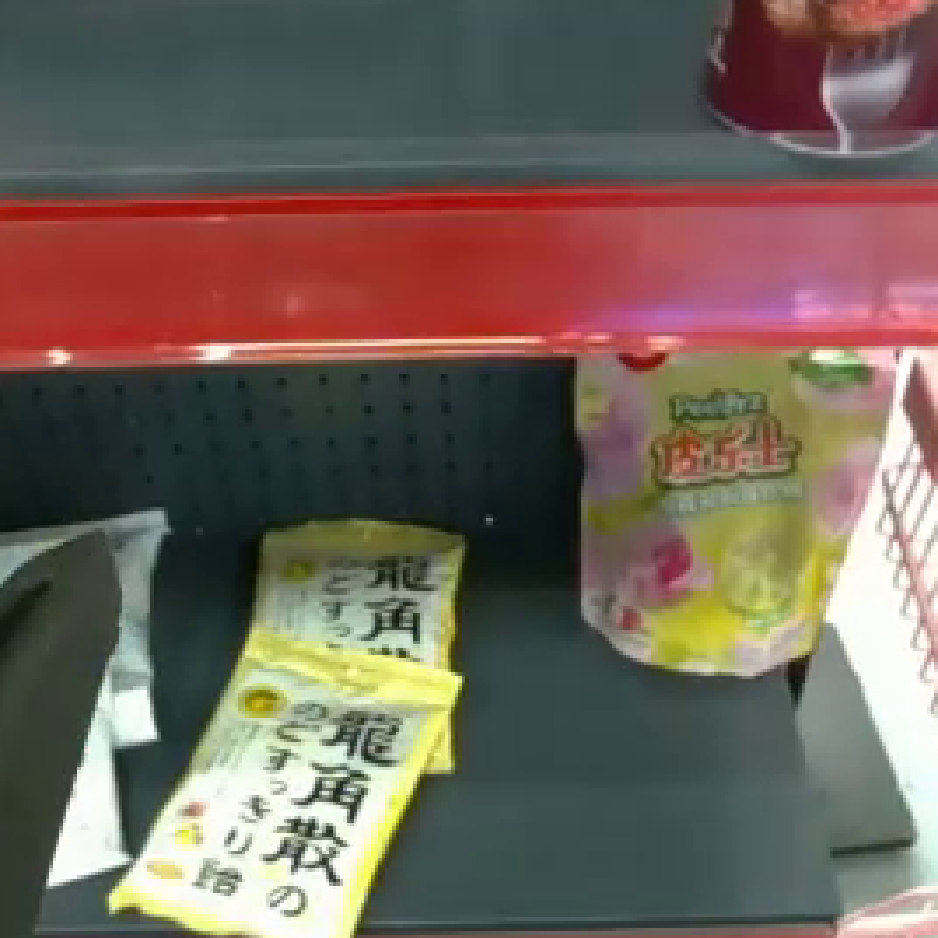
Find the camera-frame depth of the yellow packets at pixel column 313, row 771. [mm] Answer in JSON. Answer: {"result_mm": 641}
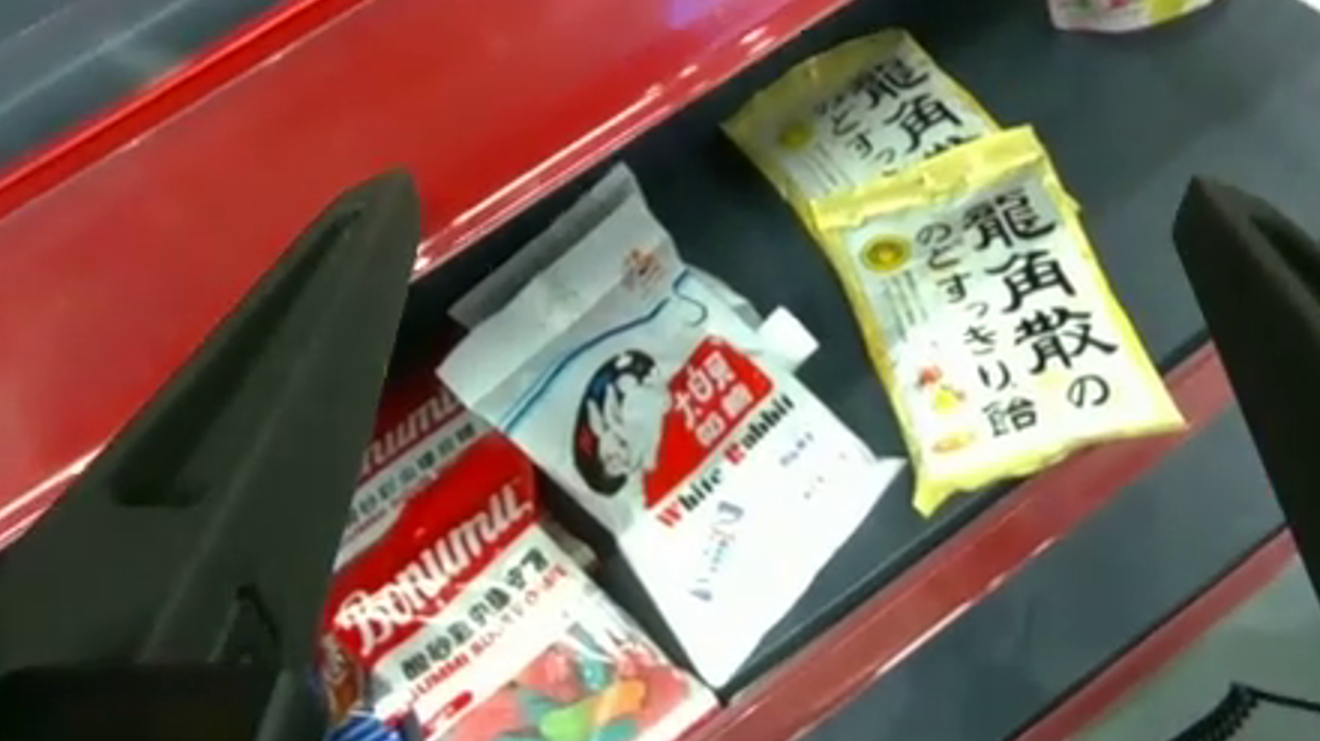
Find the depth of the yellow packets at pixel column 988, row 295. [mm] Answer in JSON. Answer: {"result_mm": 520}
